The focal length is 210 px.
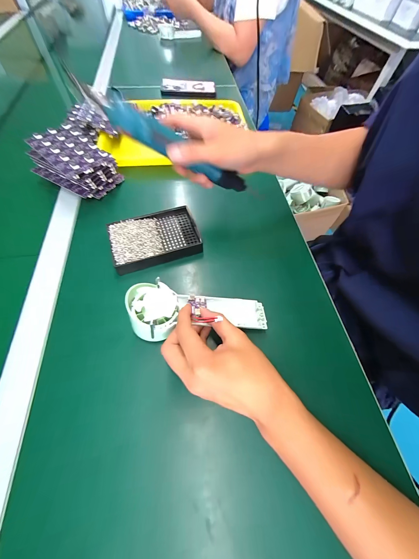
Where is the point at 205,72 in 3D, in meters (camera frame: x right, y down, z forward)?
(-0.015, -0.813, 0.816)

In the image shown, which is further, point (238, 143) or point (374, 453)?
point (238, 143)

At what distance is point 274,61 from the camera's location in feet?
2.69

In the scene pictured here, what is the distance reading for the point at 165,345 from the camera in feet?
0.75

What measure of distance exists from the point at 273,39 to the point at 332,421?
3.808 feet

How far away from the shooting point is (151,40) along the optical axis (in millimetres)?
804

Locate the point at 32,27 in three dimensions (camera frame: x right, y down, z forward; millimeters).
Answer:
(-812, -1158, 952)

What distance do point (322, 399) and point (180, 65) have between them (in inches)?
44.94

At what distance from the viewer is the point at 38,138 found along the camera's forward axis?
0.36 m

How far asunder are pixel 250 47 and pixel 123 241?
0.94m

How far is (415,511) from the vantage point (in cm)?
17.4

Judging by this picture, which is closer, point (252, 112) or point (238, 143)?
point (238, 143)

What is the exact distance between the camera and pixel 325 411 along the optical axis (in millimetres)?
241

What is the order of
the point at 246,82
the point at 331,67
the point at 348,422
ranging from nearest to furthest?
the point at 348,422 < the point at 246,82 < the point at 331,67

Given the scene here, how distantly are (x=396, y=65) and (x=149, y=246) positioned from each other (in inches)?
63.58

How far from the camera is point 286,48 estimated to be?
2.662 feet

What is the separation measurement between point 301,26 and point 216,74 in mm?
724

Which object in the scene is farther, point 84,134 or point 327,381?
point 84,134

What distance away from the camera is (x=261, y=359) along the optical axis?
0.21m

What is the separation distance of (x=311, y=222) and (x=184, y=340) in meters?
0.95

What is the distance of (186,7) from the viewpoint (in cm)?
71.9

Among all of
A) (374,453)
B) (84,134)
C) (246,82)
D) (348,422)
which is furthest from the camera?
(246,82)

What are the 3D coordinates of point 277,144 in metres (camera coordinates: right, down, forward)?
(0.091, -0.183, 0.280)
